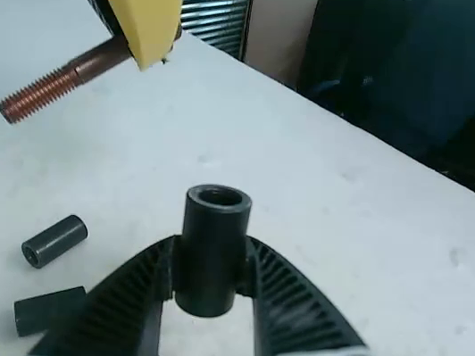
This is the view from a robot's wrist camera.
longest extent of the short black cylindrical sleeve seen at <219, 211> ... 4.3 cm.
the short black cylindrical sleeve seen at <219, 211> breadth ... 2.1 cm.
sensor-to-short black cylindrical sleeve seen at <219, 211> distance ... 11.6 cm.
